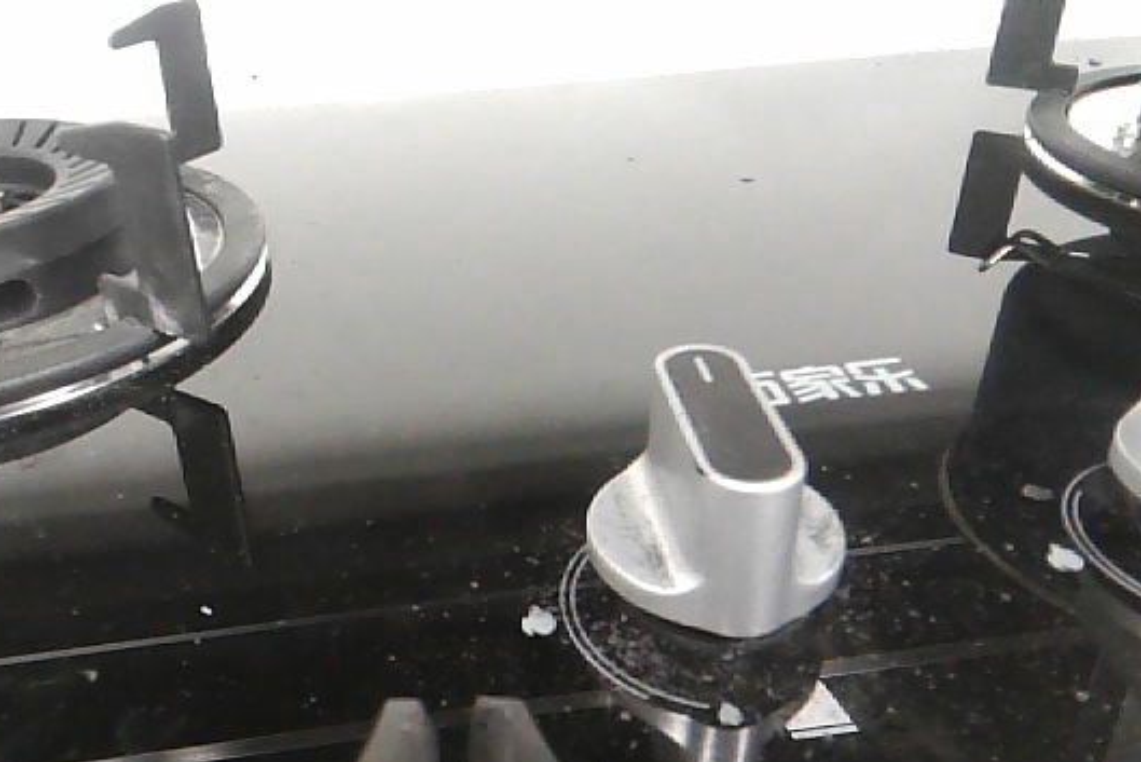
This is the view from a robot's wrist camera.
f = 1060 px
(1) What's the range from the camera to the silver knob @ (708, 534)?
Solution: roughly 16.3 centimeters
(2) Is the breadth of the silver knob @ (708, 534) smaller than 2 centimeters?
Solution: no
